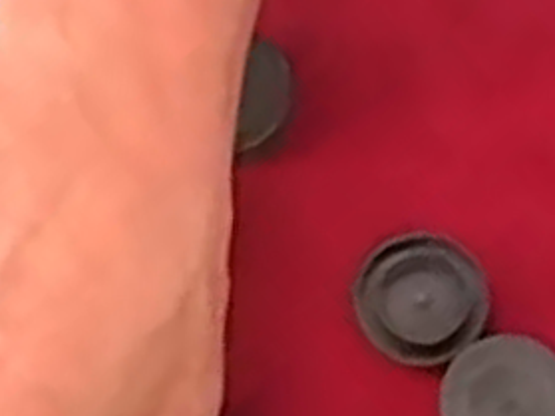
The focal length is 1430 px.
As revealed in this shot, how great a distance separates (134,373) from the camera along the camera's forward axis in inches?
11.35

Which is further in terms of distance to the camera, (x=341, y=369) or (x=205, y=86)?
(x=341, y=369)

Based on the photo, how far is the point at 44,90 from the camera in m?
0.291

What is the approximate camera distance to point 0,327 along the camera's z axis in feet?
0.925

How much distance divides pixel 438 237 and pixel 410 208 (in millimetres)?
11

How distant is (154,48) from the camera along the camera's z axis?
0.292m

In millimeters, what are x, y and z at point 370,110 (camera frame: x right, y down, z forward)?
(24, -25, 373)

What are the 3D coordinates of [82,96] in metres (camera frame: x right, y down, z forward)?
(-0.038, -0.022, 0.289)

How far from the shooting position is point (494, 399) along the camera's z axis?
0.343 metres

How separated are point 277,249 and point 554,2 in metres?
0.098

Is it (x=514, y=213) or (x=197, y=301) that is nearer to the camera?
(x=197, y=301)

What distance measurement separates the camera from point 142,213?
28.7cm

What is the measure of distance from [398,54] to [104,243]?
12.0 centimetres

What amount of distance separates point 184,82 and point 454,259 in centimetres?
10.2

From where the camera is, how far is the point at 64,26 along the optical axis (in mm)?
293

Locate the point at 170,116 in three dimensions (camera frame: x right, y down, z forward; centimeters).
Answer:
(-2.1, -1.8, 29.1)

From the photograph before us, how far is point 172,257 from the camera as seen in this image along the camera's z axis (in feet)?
0.949

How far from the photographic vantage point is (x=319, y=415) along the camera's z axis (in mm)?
357

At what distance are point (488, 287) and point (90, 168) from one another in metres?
0.119

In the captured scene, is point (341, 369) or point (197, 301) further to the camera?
point (341, 369)
